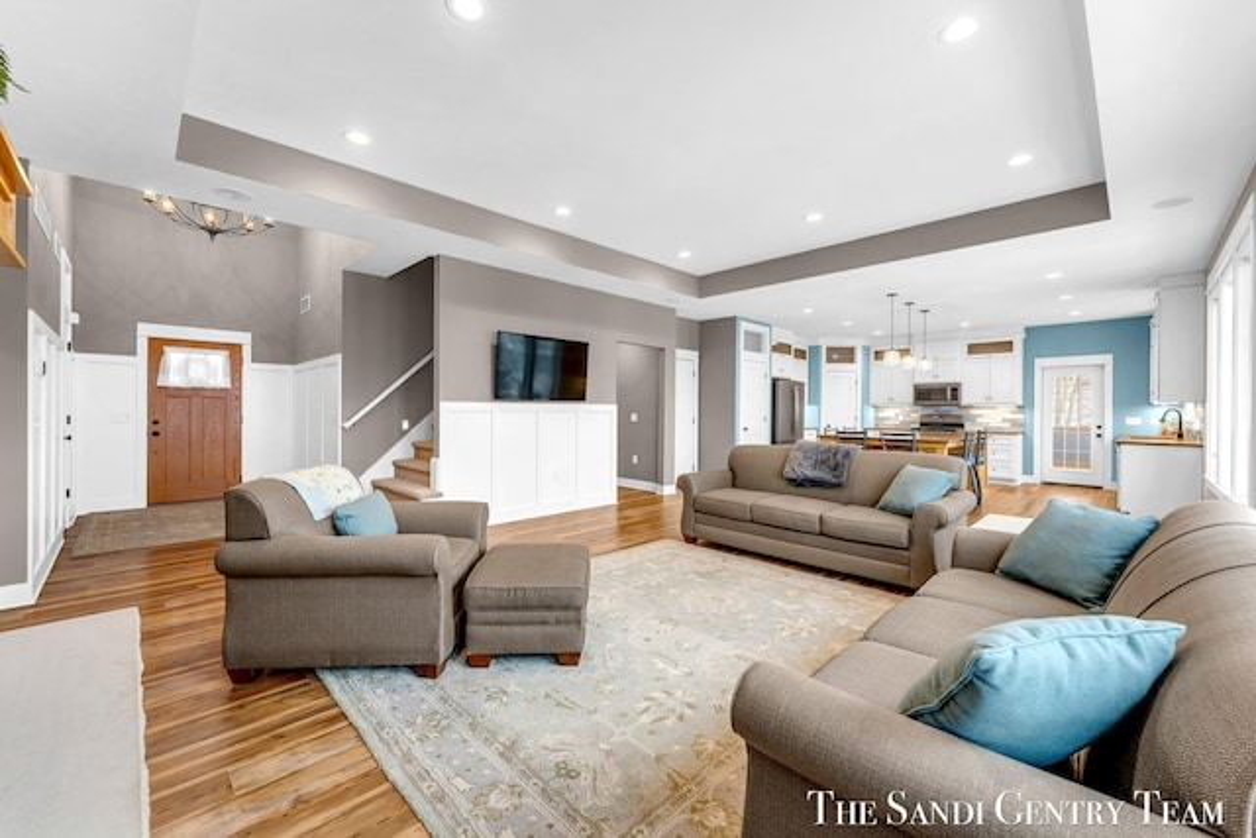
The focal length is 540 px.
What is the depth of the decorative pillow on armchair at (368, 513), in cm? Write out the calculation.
Opposite edges: (331, 514), (395, 515)
Real size ≈ 31.0 cm
Size in the image = √((395 − 331)² + (515 − 514)²) = 64 px
Distance from the camera = focal length × real size / size in the image = 540 × 31.0 / 64 = 261.6 cm
